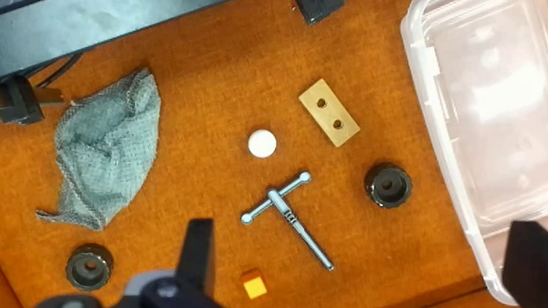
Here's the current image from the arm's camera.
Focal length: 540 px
Operator: What's the minimum gripper opening that fits around the grey cloth?
Robot: Edge to edge, the grey cloth spans 12.7 centimeters.
Operator: What would a ruler say the grey cloth is, lengthwise?
Robot: Measured along its longest side, the grey cloth is about 20.0 centimeters.
Operator: Please compute the straight-line distance between the white ball @ <261, 143> and the grey cloth @ <109, 122>.
Robot: The distance of the white ball @ <261, 143> from the grey cloth @ <109, 122> is about 19.4 centimeters.
